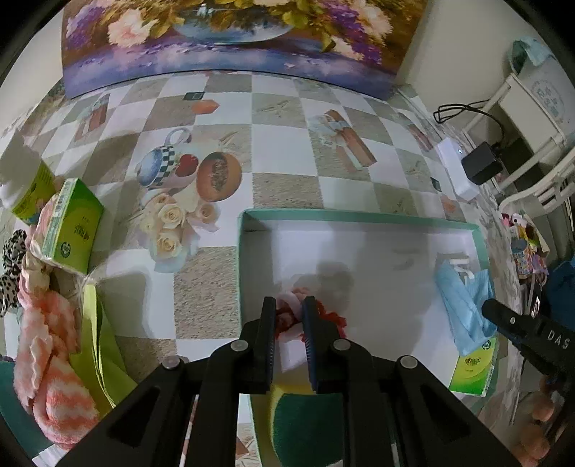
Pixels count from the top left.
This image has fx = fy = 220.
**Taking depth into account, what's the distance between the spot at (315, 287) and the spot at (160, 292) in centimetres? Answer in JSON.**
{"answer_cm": 11.4}

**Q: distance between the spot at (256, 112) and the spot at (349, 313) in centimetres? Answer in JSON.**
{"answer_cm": 22.6}

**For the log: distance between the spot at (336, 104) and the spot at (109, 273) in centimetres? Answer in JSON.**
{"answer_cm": 32.9}

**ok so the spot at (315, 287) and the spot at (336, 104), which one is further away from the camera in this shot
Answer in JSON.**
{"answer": "spot at (336, 104)"}

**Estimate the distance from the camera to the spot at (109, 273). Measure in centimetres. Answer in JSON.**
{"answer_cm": 13.0}

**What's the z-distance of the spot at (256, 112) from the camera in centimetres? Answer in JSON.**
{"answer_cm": 21.4}

